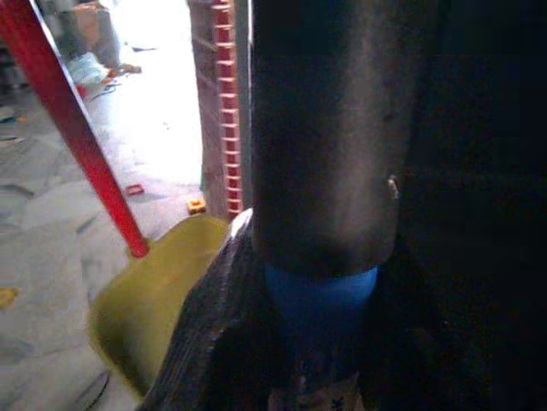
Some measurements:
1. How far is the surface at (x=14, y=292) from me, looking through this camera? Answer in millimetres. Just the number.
1065
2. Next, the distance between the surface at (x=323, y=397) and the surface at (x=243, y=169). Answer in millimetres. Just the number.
457
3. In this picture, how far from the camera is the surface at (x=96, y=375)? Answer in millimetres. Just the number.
866
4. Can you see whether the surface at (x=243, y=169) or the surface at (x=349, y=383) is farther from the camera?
surface at (x=243, y=169)
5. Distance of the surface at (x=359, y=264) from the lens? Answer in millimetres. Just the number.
58
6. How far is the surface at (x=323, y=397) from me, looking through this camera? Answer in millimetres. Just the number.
71
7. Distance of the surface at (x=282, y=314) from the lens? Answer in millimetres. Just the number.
64
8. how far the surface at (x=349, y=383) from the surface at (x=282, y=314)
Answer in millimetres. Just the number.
22
